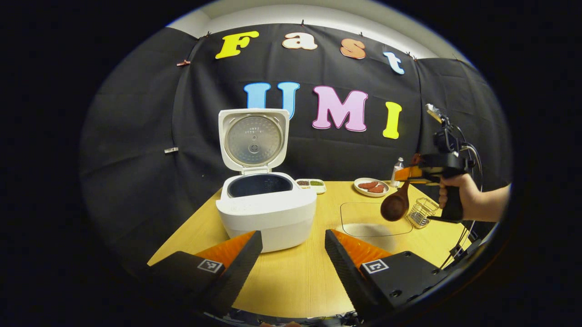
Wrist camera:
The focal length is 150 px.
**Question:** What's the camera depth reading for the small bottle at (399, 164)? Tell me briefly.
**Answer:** 26.4 inches.

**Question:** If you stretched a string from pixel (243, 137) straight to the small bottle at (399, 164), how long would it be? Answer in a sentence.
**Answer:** They're about 32.4 inches apart.

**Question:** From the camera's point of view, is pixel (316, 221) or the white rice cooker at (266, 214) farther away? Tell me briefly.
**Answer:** Probably pixel (316, 221).

